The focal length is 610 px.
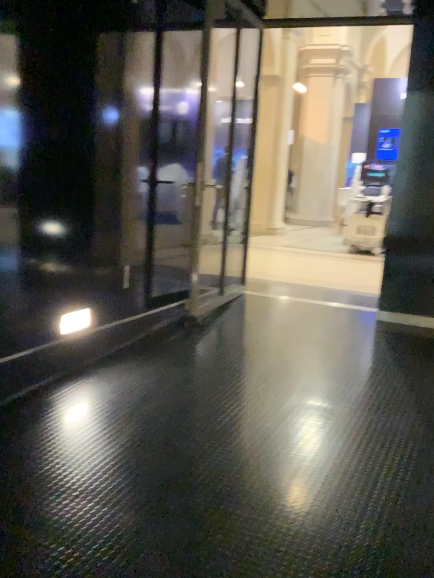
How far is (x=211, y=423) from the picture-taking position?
322 cm

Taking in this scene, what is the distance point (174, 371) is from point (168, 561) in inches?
72.4

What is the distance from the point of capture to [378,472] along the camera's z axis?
2768mm

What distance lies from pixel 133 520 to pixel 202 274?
280 centimetres

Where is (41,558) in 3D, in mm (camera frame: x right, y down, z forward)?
(-608, 938, 2143)

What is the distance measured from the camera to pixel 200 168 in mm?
4717

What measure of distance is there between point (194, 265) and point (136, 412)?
1822 millimetres

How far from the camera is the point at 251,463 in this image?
2823mm

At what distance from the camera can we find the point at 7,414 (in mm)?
3252

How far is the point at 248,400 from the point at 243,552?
4.48ft

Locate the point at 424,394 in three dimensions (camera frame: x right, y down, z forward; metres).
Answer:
(1.26, 0.64, 3.67)

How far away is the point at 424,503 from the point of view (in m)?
2.52

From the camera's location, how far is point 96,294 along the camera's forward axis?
13.7 feet

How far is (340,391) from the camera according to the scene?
3689mm

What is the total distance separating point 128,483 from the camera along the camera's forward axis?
2631mm

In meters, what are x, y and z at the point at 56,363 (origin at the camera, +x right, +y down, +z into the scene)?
(-0.96, 0.45, 3.71)
